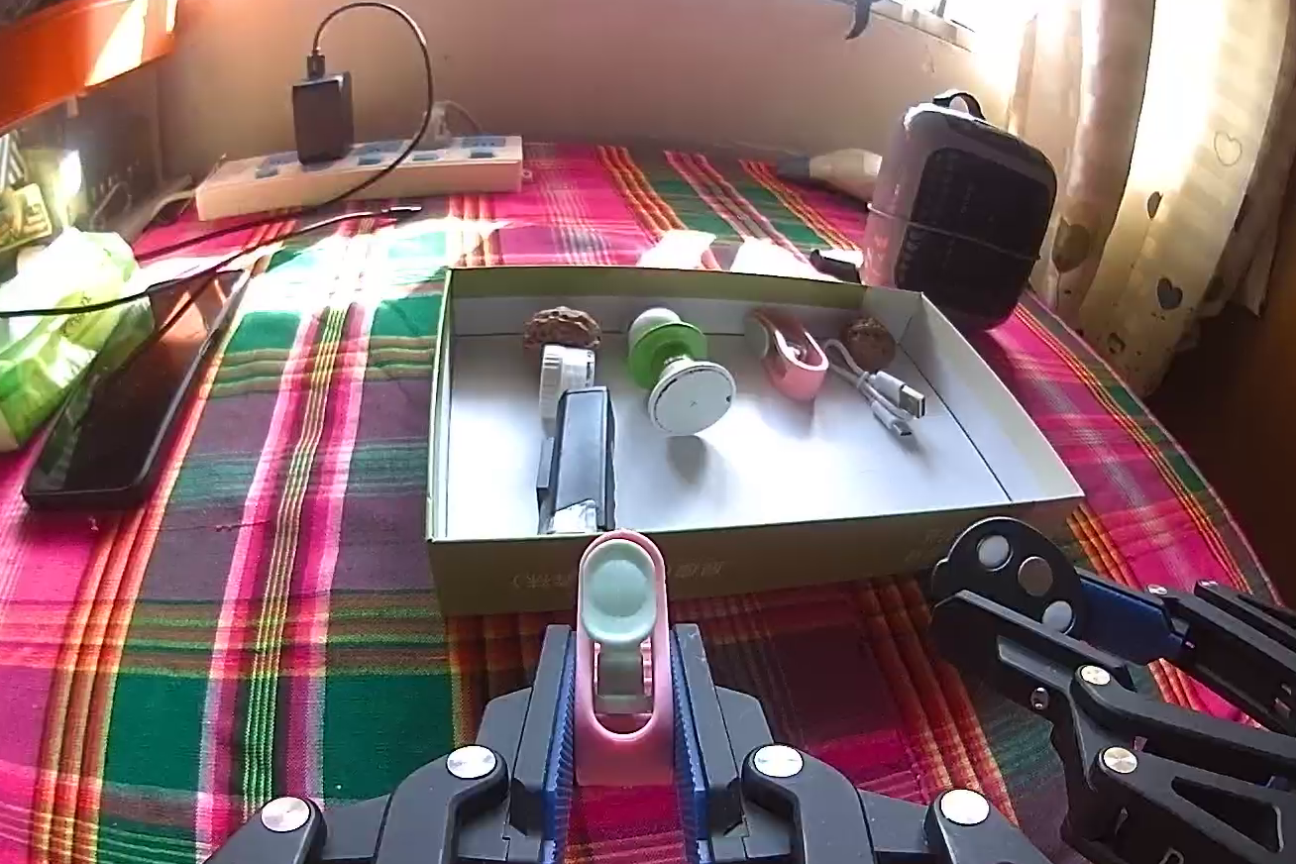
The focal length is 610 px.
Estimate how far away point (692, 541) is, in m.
0.158
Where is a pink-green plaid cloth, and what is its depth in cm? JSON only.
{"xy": [176, 693], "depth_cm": 13.8}
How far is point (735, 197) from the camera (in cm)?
45.2
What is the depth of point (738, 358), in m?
0.275
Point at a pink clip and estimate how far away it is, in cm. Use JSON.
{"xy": [639, 756], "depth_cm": 9.8}
